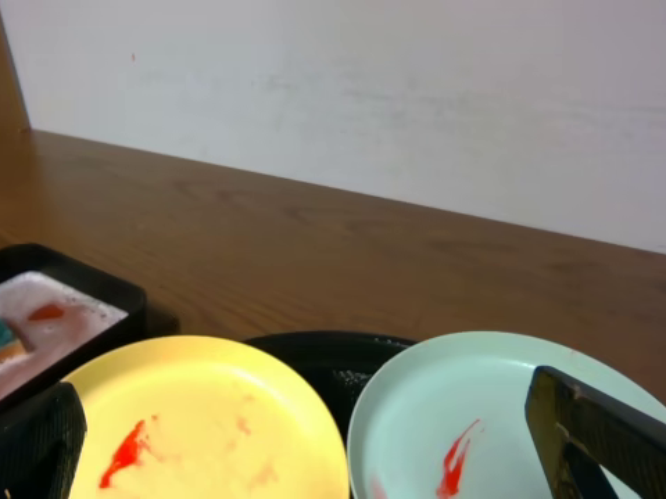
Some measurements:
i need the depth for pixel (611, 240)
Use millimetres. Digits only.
570
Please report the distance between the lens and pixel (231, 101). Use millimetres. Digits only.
685
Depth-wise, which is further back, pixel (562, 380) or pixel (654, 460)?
pixel (562, 380)
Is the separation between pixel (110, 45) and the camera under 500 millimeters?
no
